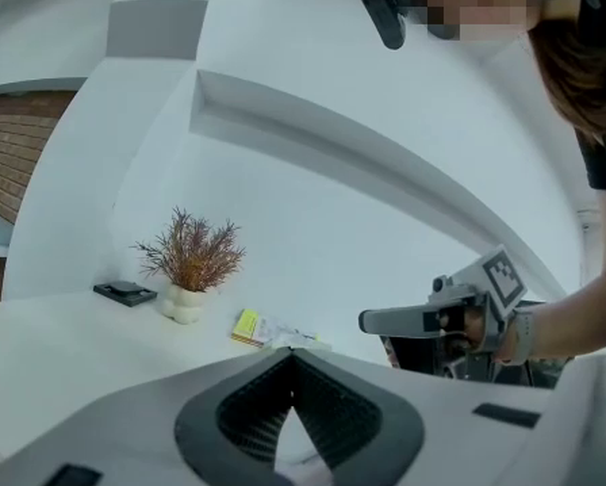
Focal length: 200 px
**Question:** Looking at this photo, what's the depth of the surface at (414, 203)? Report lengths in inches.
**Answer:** 32.7 in

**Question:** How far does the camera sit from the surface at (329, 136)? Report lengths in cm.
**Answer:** 71.8 cm

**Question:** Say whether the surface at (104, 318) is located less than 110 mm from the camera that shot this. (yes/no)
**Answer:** No

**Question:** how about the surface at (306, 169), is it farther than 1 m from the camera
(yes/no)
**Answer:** No

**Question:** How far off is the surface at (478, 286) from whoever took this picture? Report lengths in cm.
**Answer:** 17.5 cm

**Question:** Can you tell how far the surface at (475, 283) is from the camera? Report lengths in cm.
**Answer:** 18.0 cm

